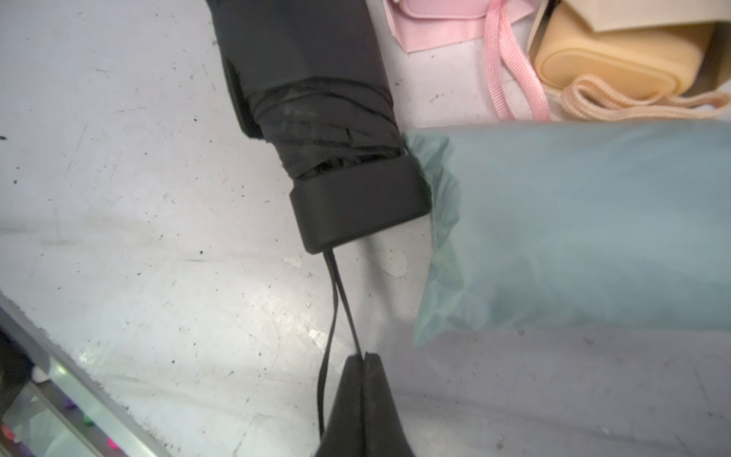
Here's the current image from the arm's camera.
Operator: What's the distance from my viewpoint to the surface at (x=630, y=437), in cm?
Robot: 10.4 cm.
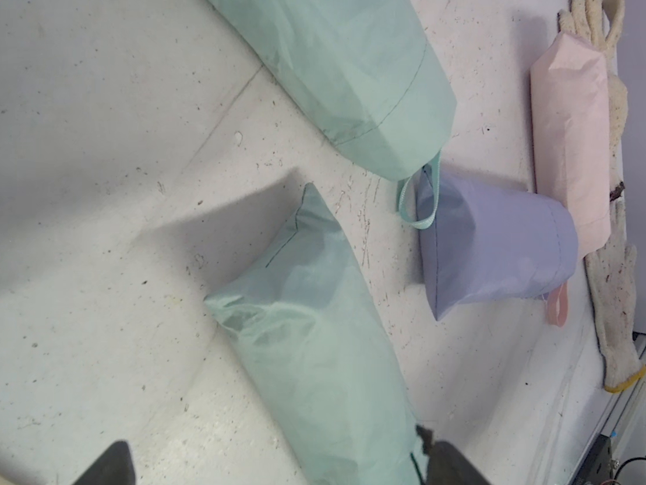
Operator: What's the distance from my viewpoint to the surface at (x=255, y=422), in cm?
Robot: 18.8 cm.
